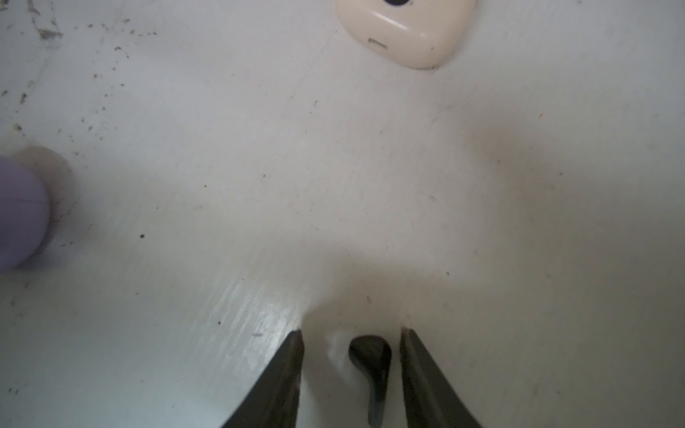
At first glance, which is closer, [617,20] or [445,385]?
[445,385]

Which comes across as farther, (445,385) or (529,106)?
(529,106)

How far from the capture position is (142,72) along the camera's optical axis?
0.363 ft

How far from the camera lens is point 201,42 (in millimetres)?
110

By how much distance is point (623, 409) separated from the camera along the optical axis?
0.093 m

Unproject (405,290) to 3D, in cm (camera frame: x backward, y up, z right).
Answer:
(-10.0, -3.3, 2.3)

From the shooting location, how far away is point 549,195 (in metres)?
0.100

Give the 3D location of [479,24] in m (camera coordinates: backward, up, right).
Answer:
(-0.106, 0.076, 0.057)

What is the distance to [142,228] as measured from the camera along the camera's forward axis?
104 millimetres

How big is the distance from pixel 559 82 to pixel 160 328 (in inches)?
7.74

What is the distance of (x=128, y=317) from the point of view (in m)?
0.101

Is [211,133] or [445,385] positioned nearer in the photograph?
[445,385]

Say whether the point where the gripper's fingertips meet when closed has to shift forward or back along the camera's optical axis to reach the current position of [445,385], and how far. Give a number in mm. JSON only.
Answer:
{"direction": "back", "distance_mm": 28}

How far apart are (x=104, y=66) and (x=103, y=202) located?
60mm

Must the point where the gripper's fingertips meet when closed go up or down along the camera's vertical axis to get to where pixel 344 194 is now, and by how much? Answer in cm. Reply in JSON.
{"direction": "up", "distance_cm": 5.6}

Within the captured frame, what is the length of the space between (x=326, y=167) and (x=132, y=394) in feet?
0.392

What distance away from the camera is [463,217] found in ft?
0.329

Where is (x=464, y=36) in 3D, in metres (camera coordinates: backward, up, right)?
(-0.106, 0.071, 0.050)

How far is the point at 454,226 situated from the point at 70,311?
16.7cm

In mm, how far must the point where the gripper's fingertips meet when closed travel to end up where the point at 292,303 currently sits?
28

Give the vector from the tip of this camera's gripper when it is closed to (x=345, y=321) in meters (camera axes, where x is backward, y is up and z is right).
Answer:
(-0.006, 0.006, -0.001)

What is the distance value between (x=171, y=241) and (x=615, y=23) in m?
0.212

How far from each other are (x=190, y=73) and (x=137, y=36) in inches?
1.29

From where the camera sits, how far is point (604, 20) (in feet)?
0.344

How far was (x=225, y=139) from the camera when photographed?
105mm
